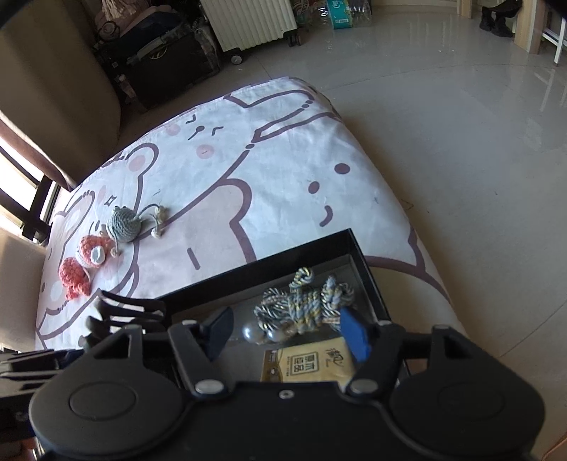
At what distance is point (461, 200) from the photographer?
42.5 cm

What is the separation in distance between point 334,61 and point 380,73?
19.3 cm

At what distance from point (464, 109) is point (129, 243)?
0.829 m

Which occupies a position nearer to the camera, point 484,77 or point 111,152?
point 484,77

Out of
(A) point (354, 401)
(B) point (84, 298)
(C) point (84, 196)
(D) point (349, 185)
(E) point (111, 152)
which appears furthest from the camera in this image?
(E) point (111, 152)

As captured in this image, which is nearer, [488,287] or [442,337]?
[442,337]

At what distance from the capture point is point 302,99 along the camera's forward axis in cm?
39.7

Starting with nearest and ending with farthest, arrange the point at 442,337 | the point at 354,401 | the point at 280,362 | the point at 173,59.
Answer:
the point at 354,401 < the point at 442,337 < the point at 280,362 < the point at 173,59

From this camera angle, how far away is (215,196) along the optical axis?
33.6cm

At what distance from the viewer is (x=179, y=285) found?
0.940 feet

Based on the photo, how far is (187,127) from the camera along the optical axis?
0.442 m

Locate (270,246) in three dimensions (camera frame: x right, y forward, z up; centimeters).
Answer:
(-1.9, 28.1, -0.1)

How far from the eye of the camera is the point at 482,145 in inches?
18.38

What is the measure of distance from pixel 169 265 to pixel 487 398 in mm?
328

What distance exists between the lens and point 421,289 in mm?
229

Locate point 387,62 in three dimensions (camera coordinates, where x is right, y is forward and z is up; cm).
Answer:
(34.0, 69.7, 62.8)

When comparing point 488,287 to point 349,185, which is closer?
point 349,185

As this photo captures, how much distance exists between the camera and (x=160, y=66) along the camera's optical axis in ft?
2.593

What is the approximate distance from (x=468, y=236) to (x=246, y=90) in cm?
49.6

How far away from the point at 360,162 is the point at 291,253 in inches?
7.11

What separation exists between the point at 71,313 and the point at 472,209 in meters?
0.748

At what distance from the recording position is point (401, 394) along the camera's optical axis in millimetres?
50

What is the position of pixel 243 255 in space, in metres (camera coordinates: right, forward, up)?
(-0.049, 0.284, -0.010)
